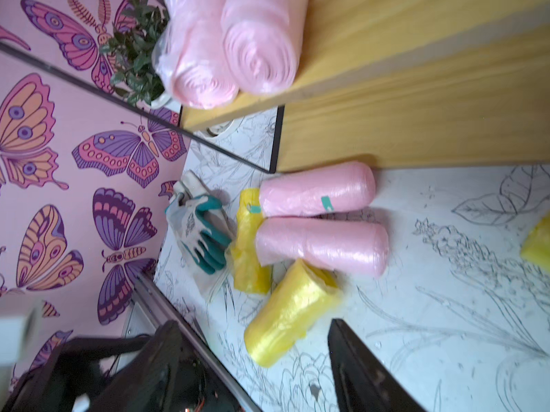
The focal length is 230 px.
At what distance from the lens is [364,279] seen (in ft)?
0.891

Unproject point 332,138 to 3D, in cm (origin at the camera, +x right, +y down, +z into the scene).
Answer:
(7.3, -8.3, 31.1)

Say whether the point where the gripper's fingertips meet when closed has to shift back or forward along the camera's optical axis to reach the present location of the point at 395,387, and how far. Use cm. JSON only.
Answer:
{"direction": "back", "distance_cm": 2.9}

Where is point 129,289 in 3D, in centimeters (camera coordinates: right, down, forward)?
(-38.6, 20.7, 58.0)

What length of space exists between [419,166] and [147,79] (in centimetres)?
37.3

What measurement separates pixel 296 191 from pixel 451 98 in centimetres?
17.3

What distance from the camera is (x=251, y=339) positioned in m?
0.295

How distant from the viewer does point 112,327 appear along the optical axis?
56.7cm

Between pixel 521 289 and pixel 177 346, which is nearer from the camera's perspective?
pixel 177 346

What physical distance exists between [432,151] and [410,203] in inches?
2.05

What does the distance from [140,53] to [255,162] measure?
0.226 metres

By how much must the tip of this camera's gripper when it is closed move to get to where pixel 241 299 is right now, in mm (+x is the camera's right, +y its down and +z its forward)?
(-47, 91, 275)

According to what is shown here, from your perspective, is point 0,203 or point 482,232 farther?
point 0,203

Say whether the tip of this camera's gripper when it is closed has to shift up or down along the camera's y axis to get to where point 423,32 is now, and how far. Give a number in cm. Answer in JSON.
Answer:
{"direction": "up", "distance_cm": 12.0}

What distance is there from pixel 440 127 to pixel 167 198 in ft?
1.916

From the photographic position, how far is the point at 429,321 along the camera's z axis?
0.233 metres

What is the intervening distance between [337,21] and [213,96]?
0.331 ft

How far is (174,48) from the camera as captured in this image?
14.8 cm

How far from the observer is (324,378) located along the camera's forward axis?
0.915 ft

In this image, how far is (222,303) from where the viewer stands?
1.291 ft

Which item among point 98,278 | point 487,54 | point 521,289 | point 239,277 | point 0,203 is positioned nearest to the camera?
point 521,289

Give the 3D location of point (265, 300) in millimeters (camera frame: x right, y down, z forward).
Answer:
(-16, 130, 344)

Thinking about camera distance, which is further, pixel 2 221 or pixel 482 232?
pixel 2 221

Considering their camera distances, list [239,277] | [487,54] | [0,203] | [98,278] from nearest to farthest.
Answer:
1. [487,54]
2. [239,277]
3. [0,203]
4. [98,278]

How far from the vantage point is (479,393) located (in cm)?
20.8

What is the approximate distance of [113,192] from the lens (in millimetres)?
501

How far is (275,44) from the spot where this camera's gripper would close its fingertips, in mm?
133
